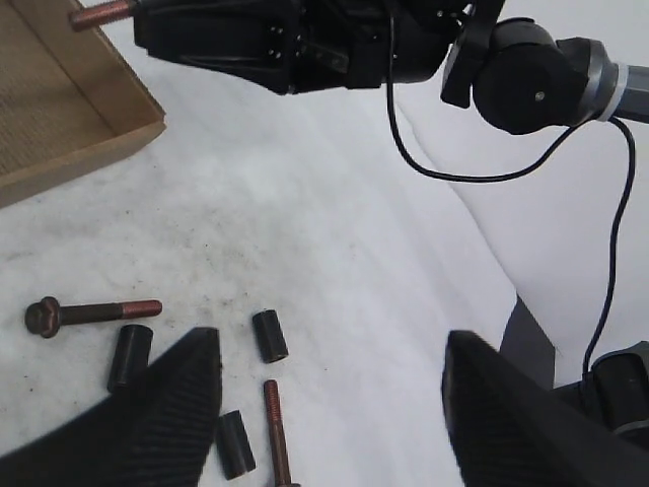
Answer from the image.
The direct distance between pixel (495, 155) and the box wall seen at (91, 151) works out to 0.569 m.
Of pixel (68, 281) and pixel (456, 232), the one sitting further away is pixel (456, 232).
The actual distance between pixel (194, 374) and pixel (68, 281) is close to 0.210 m.
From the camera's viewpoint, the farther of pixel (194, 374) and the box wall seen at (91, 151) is the box wall seen at (91, 151).
